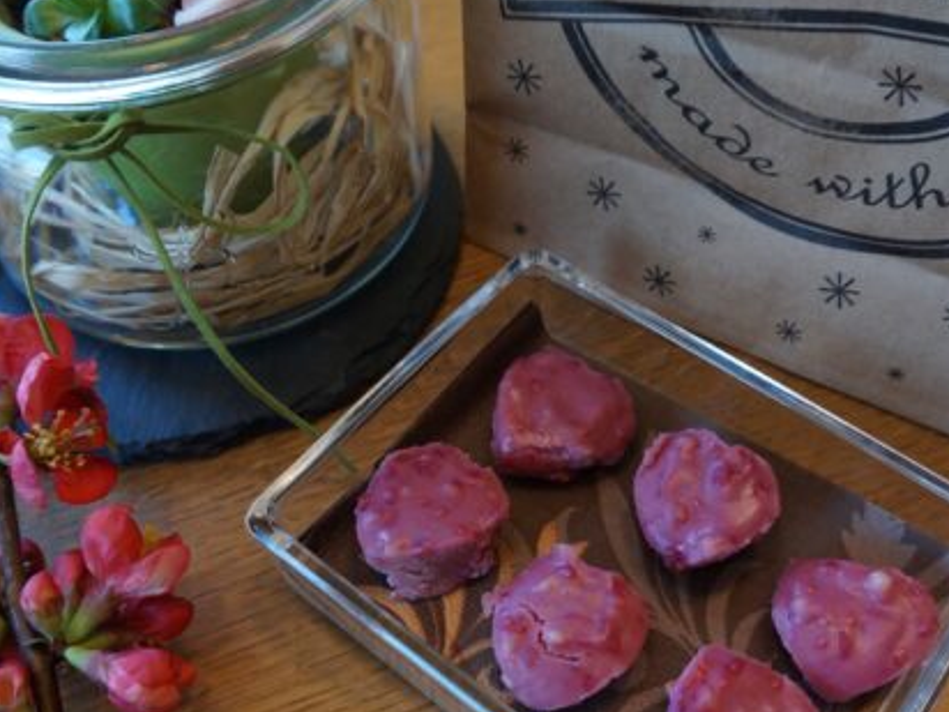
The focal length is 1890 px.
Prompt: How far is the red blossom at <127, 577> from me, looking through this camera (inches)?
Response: It's roughly 13.7 in from the lens.

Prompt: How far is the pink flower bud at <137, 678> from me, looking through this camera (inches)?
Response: It's roughly 13.4 in from the lens.

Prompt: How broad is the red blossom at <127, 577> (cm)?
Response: Somewhere near 2.0 cm.

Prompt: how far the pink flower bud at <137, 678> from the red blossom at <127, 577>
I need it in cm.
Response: They're about 1.9 cm apart.

